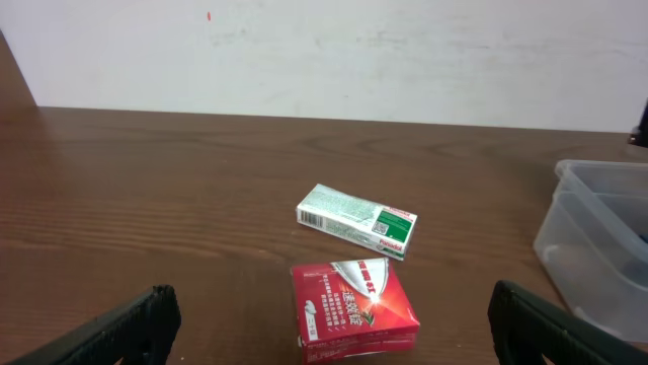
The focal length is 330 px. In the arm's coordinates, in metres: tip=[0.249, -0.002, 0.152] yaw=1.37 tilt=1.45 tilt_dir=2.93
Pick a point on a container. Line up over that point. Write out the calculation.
Container: at (603, 268)
Where the gripper would land: below the picture
Error right in the picture ≈ 0.218 m
Error up in the picture ≈ 0.111 m
Picture right, in the arm's axes = (cos(yaw), sin(yaw)) = (cos(1.37), sin(1.37)) = (0.199, 0.980)
Picture up, in the arm's axes = (-sin(yaw), cos(yaw)) = (-0.980, 0.199)
Move = error right × picture right + error up × picture up = 0.218 × (0.199, 0.980) + 0.111 × (-0.980, 0.199) = (-0.065, 0.236) m
Target = tip + move = (0.249, -0.002) + (-0.065, 0.236) = (0.184, 0.234) m
Length of the move = √((-0.065)² + 0.236²) = 0.245 m
Lined up already (within 0.02 m)? 0.245 ≥ 0.02, so no
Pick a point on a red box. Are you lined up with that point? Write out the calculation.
Red box: at (356, 317)
Where the gripper would land: below the picture
Error right in the picture ≈ 0.030 m
Error up in the picture ≈ 0.082 m
Picture right, in the arm's axes = (cos(yaw), sin(yaw)) = (cos(1.37), sin(1.37)) = (0.199, 0.980)
Picture up, in the arm's axes = (-sin(yaw), cos(yaw)) = (-0.980, 0.199)
Move = error right × picture right + error up × picture up = 0.030 × (0.199, 0.980) + 0.082 × (-0.980, 0.199) = (-0.074, 0.046) m
Target = tip + move = (0.249, -0.002) + (-0.074, 0.046) = (0.175, 0.044) m
Length of the move = √((-0.074)² + 0.046²) = 0.087 m
Lined up (within 0.02 m)? 0.087 ≥ 0.02, so no
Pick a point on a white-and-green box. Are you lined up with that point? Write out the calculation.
White-and-green box: at (360, 221)
Where the gripper would land: below the picture
Error right in the picture ≈ 0.043 m
Error up in the picture ≈ 0.194 m
Picture right, in the arm's axes = (cos(yaw), sin(yaw)) = (cos(1.37), sin(1.37)) = (0.199, 0.980)
Picture up, in the arm's axes = (-sin(yaw), cos(yaw)) = (-0.980, 0.199)
Move = error right × picture right + error up × picture up = 0.043 × (0.199, 0.980) + 0.194 × (-0.980, 0.199) = (-0.182, 0.081) m
Target = tip + move = (0.249, -0.002) + (-0.182, 0.081) = (0.067, 0.079) m
Length of the move = √((-0.182)² + 0.081²) = 0.199 m
Lined up (within 0.02 m)? 0.199 ≥ 0.02, so no
